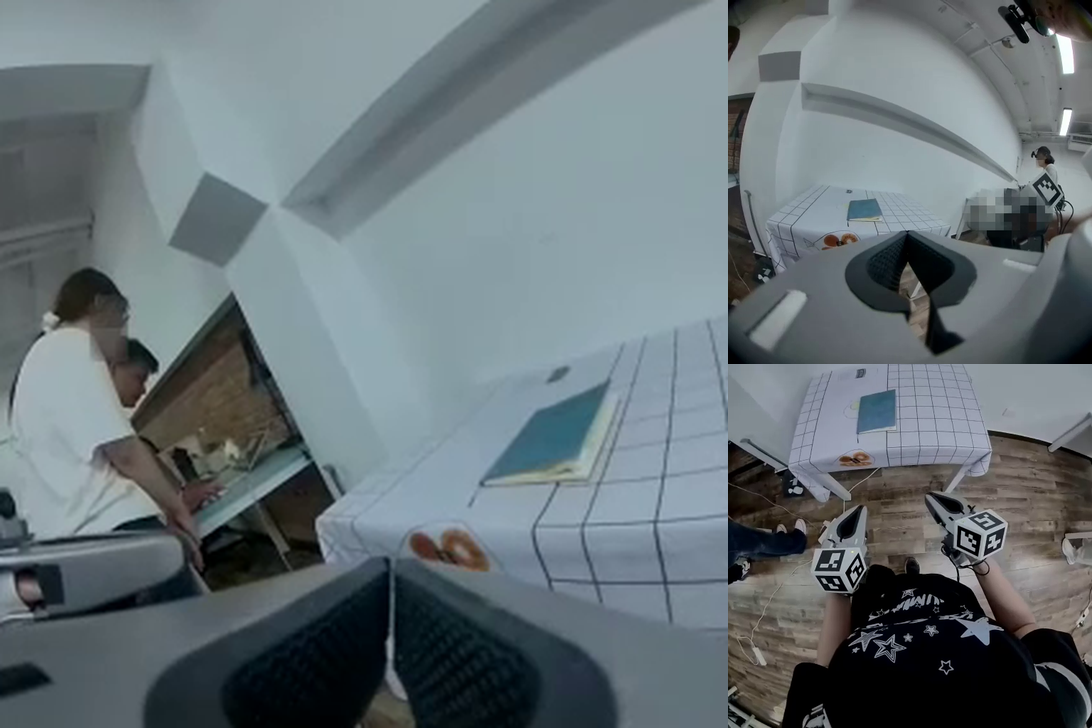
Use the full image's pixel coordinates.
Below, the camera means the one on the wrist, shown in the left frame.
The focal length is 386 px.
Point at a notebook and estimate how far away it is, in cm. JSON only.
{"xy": [552, 433], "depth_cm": 50.5}
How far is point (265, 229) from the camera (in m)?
1.064
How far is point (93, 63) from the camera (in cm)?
80.0
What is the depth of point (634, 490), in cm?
33.4
